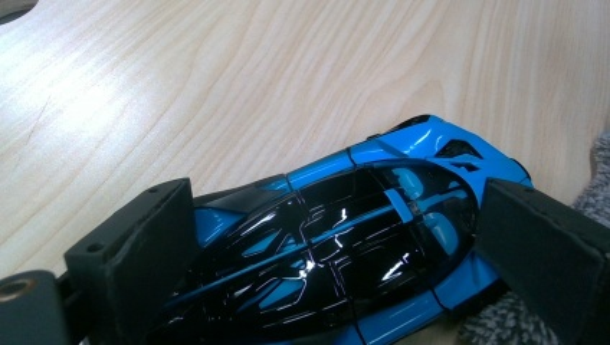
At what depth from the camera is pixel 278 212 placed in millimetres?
97

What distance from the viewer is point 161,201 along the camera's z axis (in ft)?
0.237

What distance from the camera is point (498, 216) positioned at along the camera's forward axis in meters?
0.081

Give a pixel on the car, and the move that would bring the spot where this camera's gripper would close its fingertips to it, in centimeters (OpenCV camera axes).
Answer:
(346, 237), offset (0.2, 1.1, -2.6)

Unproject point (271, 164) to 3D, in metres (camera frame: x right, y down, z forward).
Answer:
(-0.015, -0.004, 0.142)

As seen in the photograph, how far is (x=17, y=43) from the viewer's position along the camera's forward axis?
184 mm

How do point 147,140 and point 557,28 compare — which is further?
point 557,28

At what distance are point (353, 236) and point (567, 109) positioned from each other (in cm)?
14.7

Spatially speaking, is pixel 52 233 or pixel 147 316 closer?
pixel 147 316

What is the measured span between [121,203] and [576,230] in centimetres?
15.0

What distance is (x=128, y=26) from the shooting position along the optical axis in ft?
0.631

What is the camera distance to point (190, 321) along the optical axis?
7.6 centimetres

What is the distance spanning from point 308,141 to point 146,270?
0.097 m

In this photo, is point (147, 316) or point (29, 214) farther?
point (29, 214)

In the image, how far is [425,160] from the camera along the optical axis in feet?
0.375

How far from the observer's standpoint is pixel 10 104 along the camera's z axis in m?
0.161

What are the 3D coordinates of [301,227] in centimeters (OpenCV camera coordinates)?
(-0.1, 1.6, 9.1)

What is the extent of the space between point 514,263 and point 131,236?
3.43 inches
